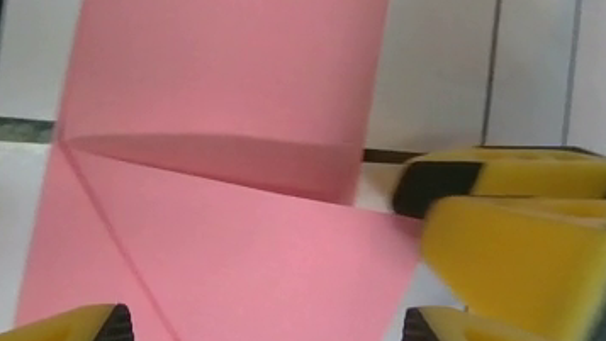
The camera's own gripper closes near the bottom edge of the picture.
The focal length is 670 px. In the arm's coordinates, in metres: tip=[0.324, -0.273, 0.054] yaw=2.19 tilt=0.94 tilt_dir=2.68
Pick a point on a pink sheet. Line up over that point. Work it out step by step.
Pink sheet: at (202, 168)
Spot straight below the gripper: (78, 268)
Offset right in the image ≈ 0.031 m
Offset up in the image ≈ 0.015 m
Image right, in the arm's axes = (cos(yaw), sin(yaw)) = (cos(2.19), sin(2.19)) = (-0.580, 0.814)
Image up, in the arm's axes = (-sin(yaw), cos(yaw)) = (-0.814, -0.580)
Move = offset right × image right + offset up × image up = 0.031 × (-0.580, 0.814) + 0.015 × (-0.814, -0.580) = (-0.030, 0.017) m
New position = tip + move = (0.324, -0.273) + (-0.030, 0.017) = (0.294, -0.256) m
Length of the move = √((-0.030)² + 0.017²) = 0.034 m
Lined up before the move (within 0.02 m)? 0.034 ≥ 0.02, so no
